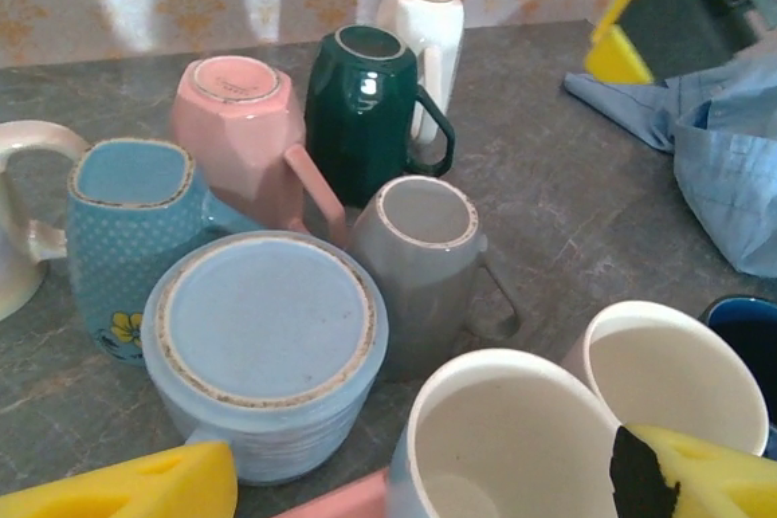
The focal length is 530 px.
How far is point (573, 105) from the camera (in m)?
0.58
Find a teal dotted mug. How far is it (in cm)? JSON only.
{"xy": [126, 216], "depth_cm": 22.3}
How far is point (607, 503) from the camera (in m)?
0.18
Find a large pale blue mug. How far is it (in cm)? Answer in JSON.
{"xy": [259, 337], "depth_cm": 21.8}
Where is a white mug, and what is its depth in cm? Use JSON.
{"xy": [423, 20], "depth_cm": 41.4}
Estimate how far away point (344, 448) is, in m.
0.28
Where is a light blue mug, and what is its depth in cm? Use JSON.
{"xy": [502, 471], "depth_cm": 25.2}
